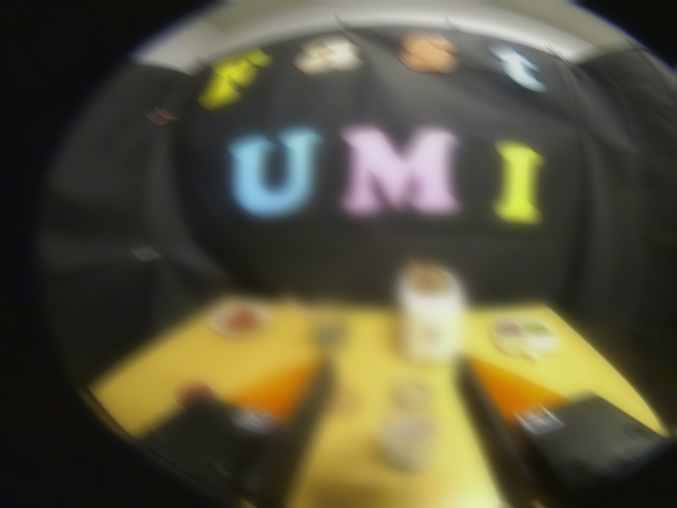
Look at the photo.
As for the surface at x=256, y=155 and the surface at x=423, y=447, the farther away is the surface at x=256, y=155.
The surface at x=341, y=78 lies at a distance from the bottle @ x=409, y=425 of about ninety-seven centimetres.
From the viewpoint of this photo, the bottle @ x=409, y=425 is sixteen centimetres away.
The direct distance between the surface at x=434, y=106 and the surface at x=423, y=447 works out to eighty-nine centimetres.
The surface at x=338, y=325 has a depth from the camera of fifty-two centimetres.
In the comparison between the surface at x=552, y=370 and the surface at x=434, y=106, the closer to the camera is the surface at x=552, y=370.
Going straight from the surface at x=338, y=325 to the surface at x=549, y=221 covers seventy-five centimetres.
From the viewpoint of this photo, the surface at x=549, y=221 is sixty centimetres away.
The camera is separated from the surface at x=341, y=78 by sixty-five centimetres.
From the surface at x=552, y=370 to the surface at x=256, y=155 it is one hundred five centimetres.
